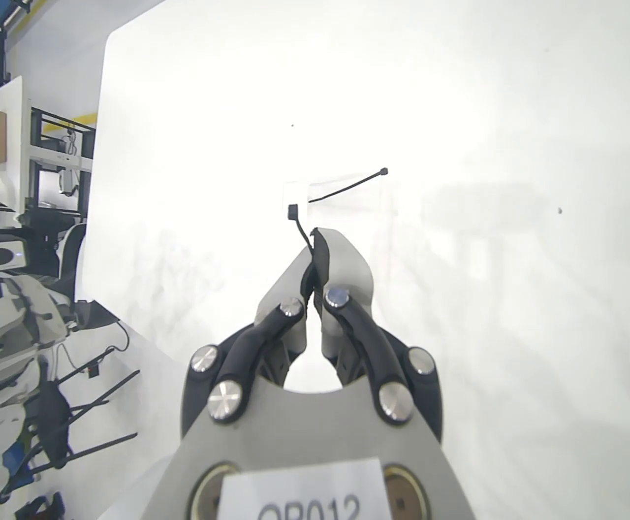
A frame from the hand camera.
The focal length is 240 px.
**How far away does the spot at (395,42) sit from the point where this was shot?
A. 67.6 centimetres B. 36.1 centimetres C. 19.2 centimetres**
C

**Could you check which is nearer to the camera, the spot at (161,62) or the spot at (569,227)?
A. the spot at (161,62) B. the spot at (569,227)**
B

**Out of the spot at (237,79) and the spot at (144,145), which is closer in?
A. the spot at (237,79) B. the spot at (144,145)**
A

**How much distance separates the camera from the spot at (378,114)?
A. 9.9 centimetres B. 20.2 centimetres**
B

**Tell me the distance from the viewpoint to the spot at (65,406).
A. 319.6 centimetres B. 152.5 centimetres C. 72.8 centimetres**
B

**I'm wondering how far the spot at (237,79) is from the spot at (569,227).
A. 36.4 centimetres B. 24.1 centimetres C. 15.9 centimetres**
A

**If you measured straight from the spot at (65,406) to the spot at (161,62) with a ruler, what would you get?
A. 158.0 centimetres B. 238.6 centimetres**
B

